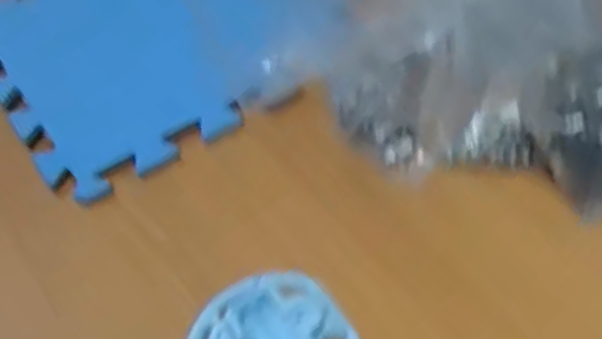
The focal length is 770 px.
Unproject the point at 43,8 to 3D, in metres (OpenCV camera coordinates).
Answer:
(-0.291, -0.182, 0.884)

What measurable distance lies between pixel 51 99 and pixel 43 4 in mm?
171

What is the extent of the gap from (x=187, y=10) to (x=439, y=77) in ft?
1.78

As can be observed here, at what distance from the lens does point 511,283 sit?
54.6cm

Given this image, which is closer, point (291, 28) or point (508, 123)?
point (508, 123)

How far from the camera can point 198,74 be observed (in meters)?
1.11

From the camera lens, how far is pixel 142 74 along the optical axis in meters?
1.07

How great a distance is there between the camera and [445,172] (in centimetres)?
54.6

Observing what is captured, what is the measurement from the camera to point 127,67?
105.8cm

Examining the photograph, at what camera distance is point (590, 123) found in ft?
1.55

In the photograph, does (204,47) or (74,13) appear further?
(204,47)

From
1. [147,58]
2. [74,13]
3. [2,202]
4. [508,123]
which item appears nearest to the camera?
[508,123]

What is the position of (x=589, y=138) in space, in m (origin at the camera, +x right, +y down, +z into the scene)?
(0.181, -0.019, 0.473)

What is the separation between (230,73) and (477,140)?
0.64 m

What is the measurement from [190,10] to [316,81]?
427mm

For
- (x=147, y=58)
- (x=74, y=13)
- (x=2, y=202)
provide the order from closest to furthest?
(x=2, y=202) < (x=74, y=13) < (x=147, y=58)

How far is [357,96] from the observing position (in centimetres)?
59.1

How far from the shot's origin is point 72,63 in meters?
0.99

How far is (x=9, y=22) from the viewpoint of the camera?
33.09 inches

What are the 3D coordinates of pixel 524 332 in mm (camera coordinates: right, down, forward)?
(160, 116, 542)

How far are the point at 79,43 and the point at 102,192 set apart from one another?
1.460 feet

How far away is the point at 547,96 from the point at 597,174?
67mm

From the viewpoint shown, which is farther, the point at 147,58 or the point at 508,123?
the point at 147,58
